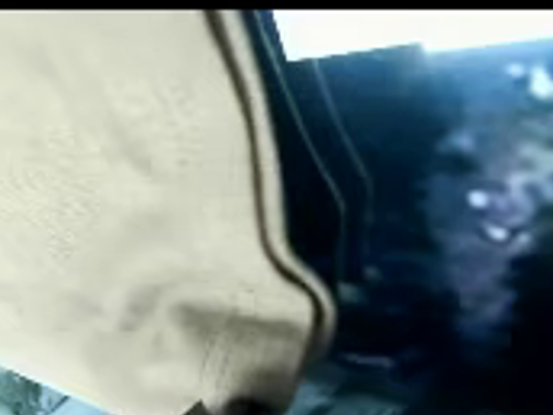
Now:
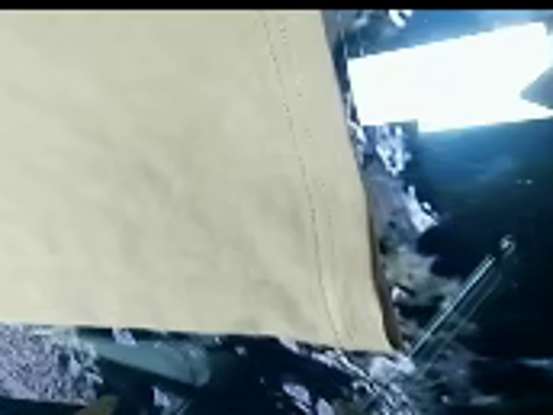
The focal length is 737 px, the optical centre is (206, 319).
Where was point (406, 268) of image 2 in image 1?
moved
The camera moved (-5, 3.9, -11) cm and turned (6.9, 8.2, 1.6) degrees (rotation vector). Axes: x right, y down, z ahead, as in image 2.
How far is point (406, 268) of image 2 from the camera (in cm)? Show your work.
In image 1: it moved, so can't triangulate
Depth by eye ≈ 25.8 cm
